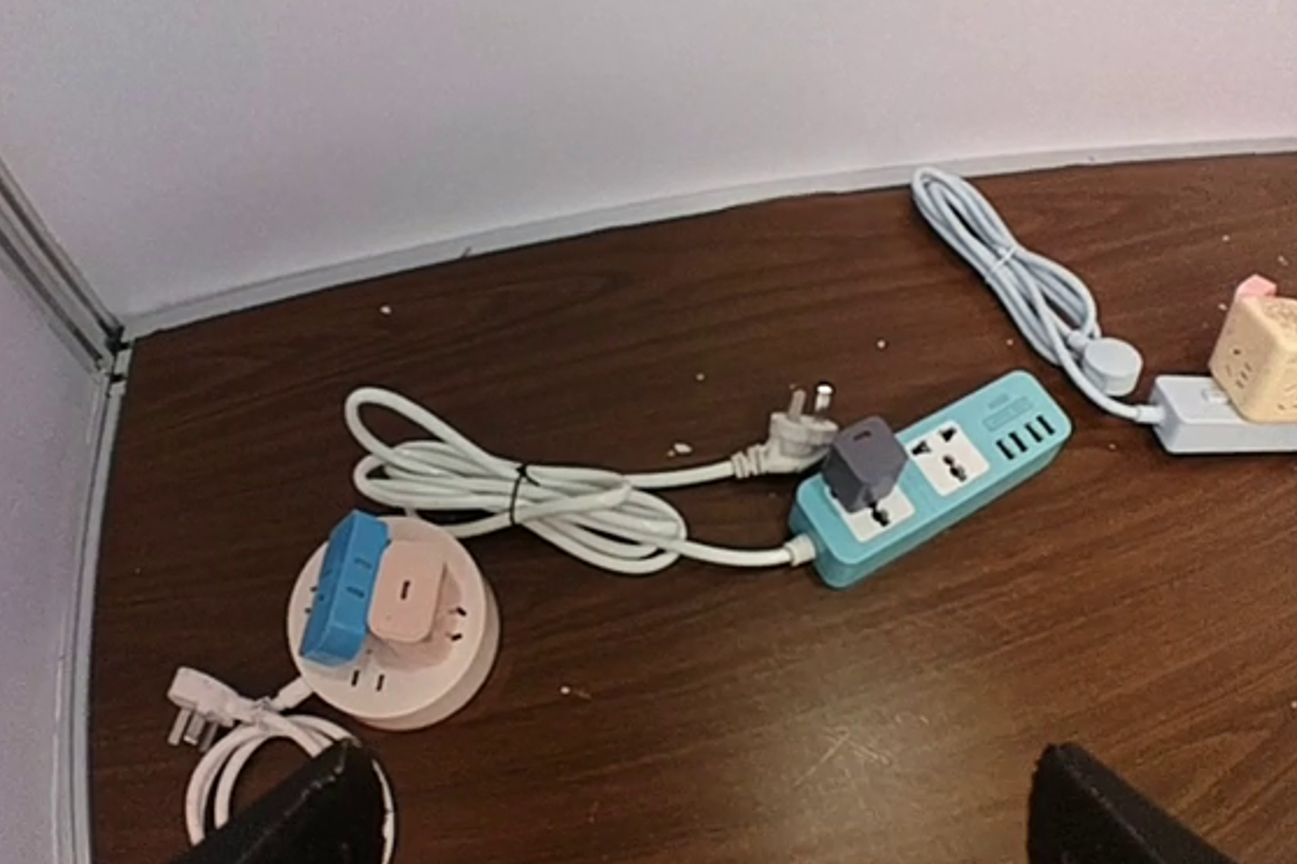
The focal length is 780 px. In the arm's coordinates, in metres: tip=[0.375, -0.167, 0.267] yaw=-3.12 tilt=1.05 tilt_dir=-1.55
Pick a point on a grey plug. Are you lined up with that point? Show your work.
Grey plug: pixel (862, 464)
Spot straight below the gripper: (700, 859)
Offset right in the picture ≈ 0.071 m
Offset up in the picture ≈ 0.165 m
Picture right, in the arm's axes = (cos(yaw), sin(yaw)) = (cos(-3.12), sin(-3.12)) = (-1.000, -0.022)
Picture up, in the arm's axes = (-sin(yaw), cos(yaw)) = (0.022, -1.000)
Move = offset right · picture right + offset up · picture up = 0.071 · (-1.000, -0.022) + 0.165 · (0.022, -1.000) = (-0.067, -0.167) m
Target = tip + move = (0.375, -0.167) + (-0.067, -0.167) = (0.308, -0.334) m
Length of the move = √((-0.067)² + (-0.167)²) = 0.180 m
Lined up (within 0.02 m)? 0.180 ≥ 0.02, so no
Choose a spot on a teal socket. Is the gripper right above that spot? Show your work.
Teal socket: pixel (934, 469)
Spot straight below the gripper: (700, 859)
Offset right in the picture ≈ 0.116 m
Offset up in the picture ≈ 0.181 m
Picture right, in the arm's axes = (cos(yaw), sin(yaw)) = (cos(-3.12), sin(-3.12)) = (-1.000, -0.022)
Picture up, in the arm's axes = (-sin(yaw), cos(yaw)) = (0.022, -1.000)
Move = offset right · picture right + offset up · picture up = 0.116 · (-1.000, -0.022) + 0.181 · (0.022, -1.000) = (-0.112, -0.184) m
Target = tip + move = (0.375, -0.167) + (-0.112, -0.184) = (0.263, -0.351) m
Length of the move = √((-0.112)² + (-0.184)²) = 0.215 m
Lined up (within 0.02 m)? 0.215 ≥ 0.02, so no
